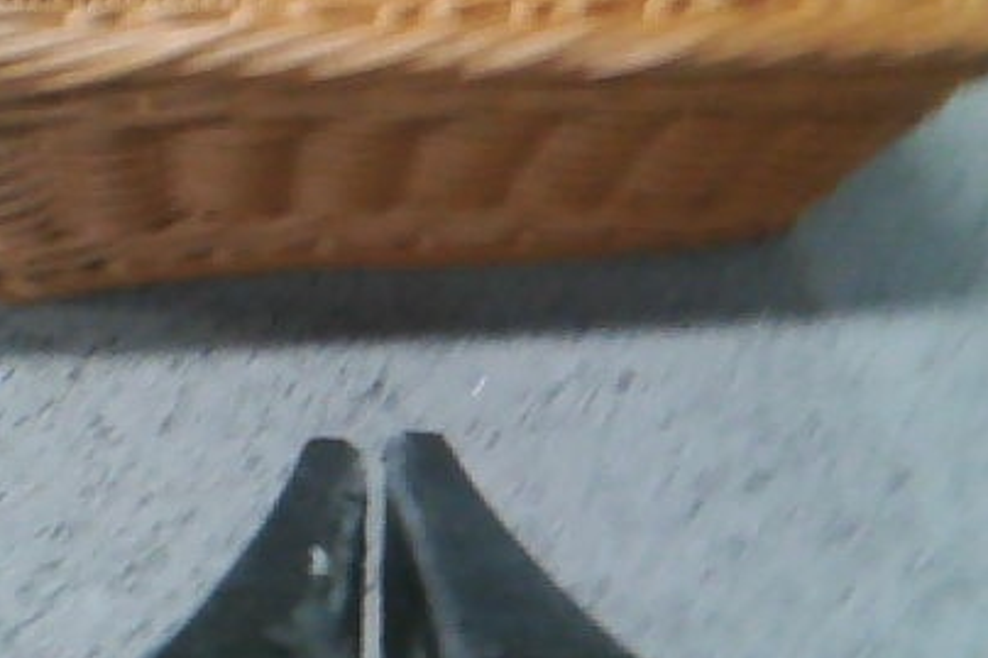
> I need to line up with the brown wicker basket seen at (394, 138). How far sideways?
Right: 0.6 cm.
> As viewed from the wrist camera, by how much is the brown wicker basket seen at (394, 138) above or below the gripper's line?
Up: 1.6 cm.
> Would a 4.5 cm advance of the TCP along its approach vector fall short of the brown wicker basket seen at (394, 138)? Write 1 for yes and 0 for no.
1
